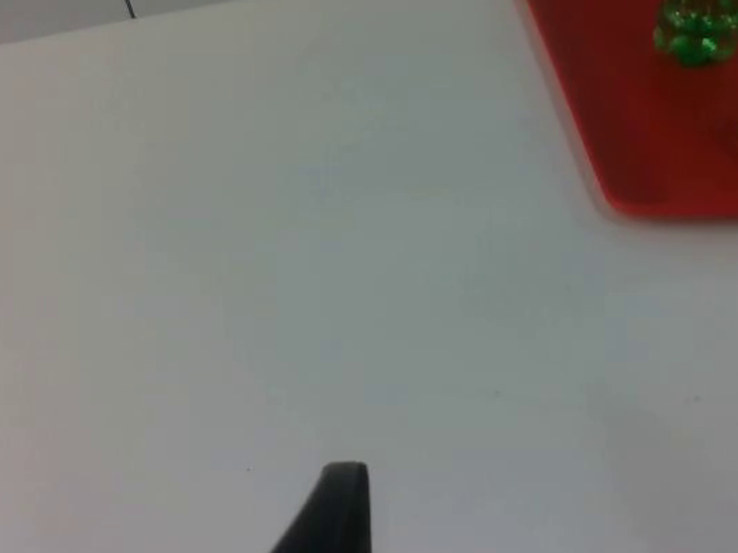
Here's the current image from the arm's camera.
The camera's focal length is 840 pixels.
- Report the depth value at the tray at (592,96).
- 23.6 inches.
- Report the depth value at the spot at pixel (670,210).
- 20.1 inches.
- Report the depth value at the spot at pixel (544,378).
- 17.9 inches.
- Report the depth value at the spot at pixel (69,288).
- 20.7 inches.
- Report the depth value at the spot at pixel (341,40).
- 26.6 inches.
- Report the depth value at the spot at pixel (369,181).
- 22.3 inches.
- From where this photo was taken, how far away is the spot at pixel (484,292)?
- 19.5 inches.
